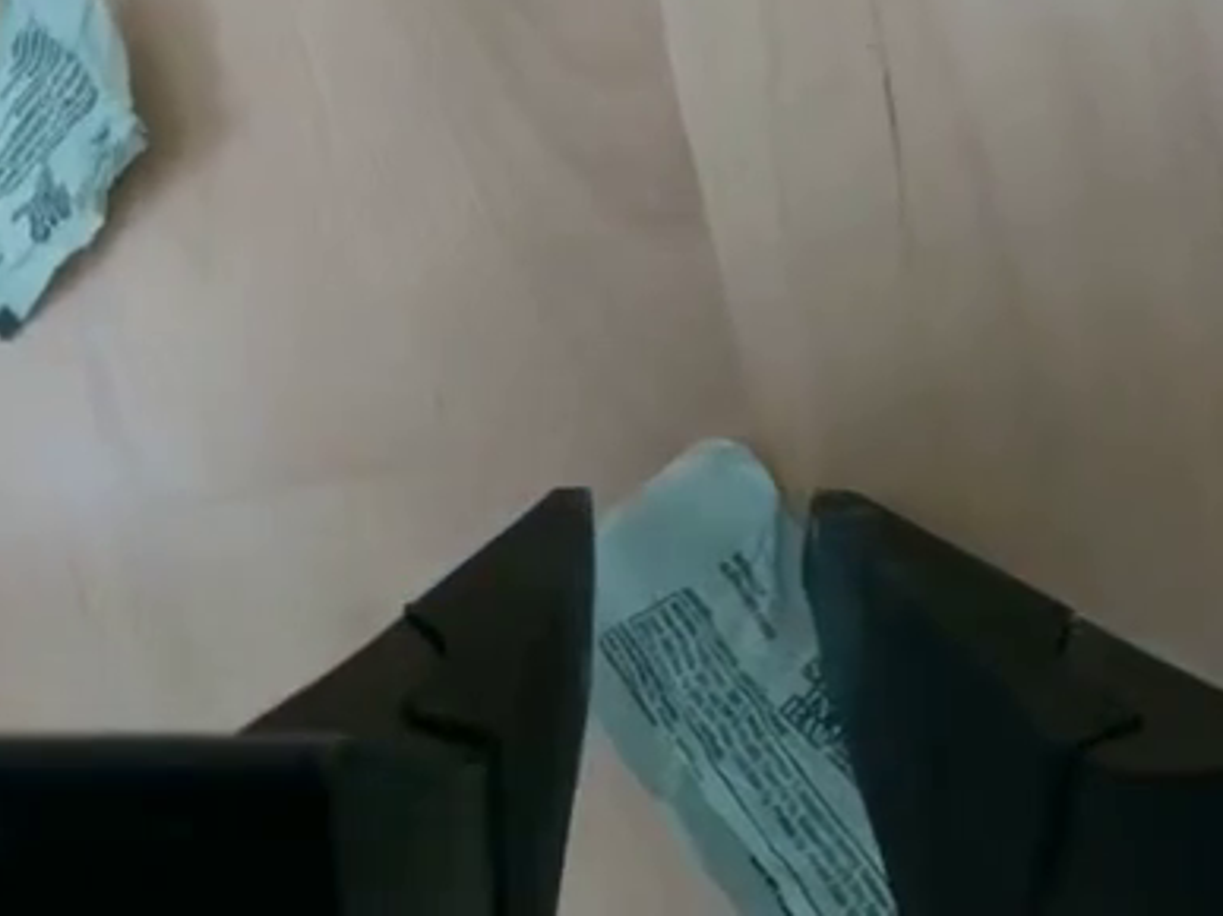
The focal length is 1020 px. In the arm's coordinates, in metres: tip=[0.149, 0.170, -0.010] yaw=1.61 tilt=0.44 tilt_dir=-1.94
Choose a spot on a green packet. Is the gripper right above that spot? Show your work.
Green packet: pixel (715, 639)
Spot straight below the gripper: (703, 526)
Offset right in the picture ≈ 0.004 m
Offset up in the picture ≈ -0.009 m
Picture right, in the arm's axes = (cos(yaw), sin(yaw)) = (cos(1.61), sin(1.61)) = (-0.039, 0.999)
Picture up, in the arm's axes = (-sin(yaw), cos(yaw)) = (-0.999, -0.039)
Move = offset right × picture right + offset up × picture up = 0.004 × (-0.039, 0.999) + (-0.009) × (-0.999, -0.039) = (0.009, 0.004) m
New position = tip + move = (0.149, 0.170) + (0.009, 0.004) = (0.158, 0.174) m
Length of the move = √(0.009² + 0.004²) = 0.010 m
Lined up (within 0.02 m)? 0.010 < 0.02, so yes
